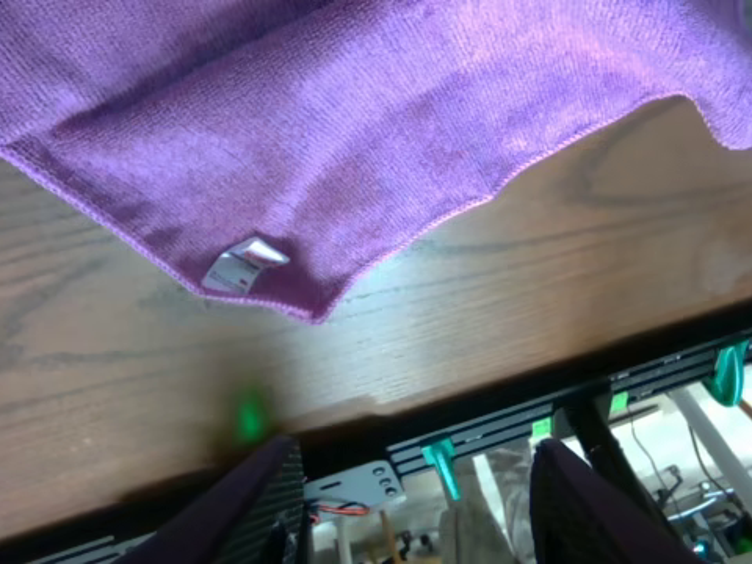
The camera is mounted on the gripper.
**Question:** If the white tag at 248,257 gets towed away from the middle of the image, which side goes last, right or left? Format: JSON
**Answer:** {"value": "right"}

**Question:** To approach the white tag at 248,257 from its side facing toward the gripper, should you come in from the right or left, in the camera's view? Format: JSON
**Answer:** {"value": "right"}

